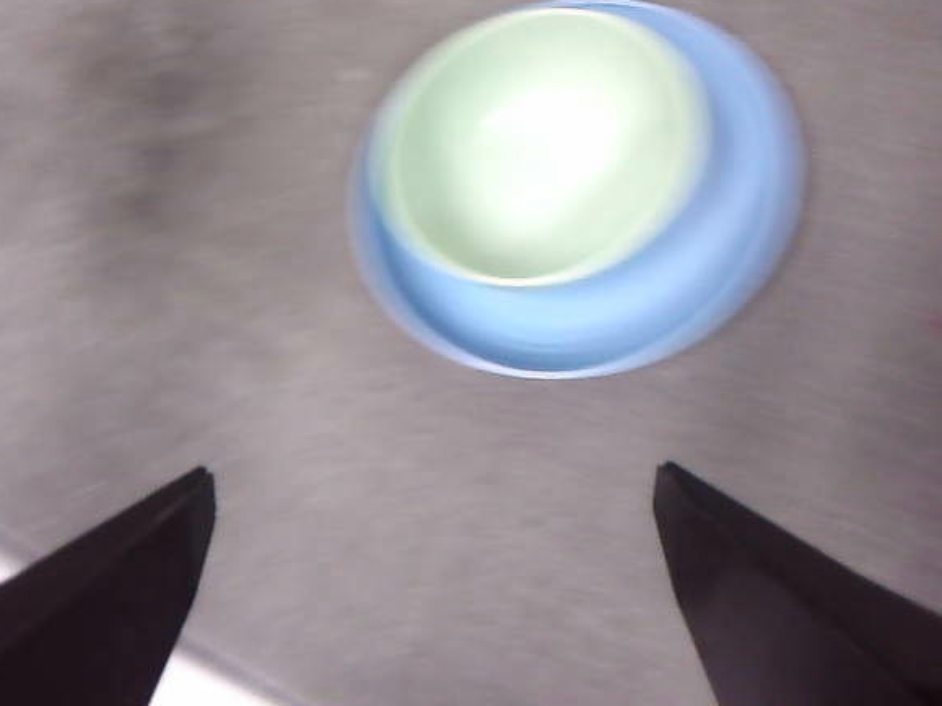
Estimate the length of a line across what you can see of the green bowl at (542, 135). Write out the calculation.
Physical span ≈ 13.1 cm
Edges: (543, 8), (543, 283)
Span in pixels = 283 - 8 = 275 px
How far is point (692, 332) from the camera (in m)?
0.319
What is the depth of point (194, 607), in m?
0.345
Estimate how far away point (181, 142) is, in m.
0.436
